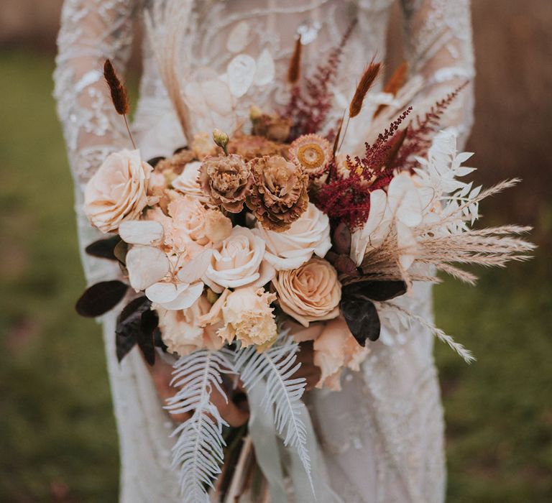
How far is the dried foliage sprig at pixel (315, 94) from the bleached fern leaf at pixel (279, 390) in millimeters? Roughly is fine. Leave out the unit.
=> 309
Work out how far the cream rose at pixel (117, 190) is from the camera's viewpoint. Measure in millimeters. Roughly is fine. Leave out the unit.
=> 872
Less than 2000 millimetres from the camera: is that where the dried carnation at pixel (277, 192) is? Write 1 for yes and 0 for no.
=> 1
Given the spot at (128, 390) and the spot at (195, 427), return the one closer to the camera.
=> spot at (195, 427)
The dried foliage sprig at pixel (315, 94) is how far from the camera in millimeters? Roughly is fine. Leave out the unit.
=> 958
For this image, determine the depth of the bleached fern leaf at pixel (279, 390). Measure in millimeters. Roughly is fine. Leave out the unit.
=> 868
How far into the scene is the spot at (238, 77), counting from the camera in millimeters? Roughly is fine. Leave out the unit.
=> 939
